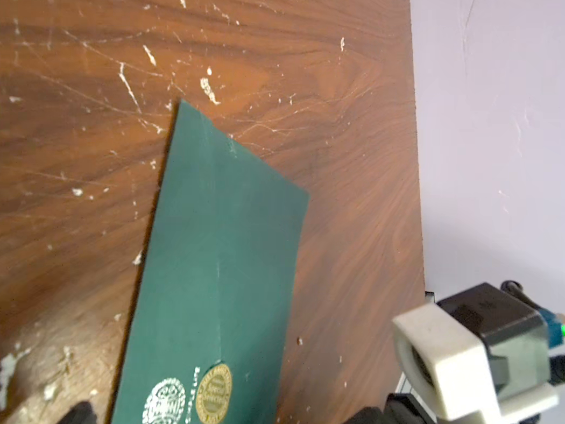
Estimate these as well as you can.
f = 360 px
### For alignment with the green envelope, how much vertical motion in the tool frame does the gripper need? Use mm. Roughly is fine.
down: 52

### Where does the green envelope sit laterally compared with the fingertips? Use mm. Roughly is fine.
left: 16

### How far ahead, along the approach direction, is the round gold seal from the gripper fingers? Use mm. Roughly is fine. Digits only.
48

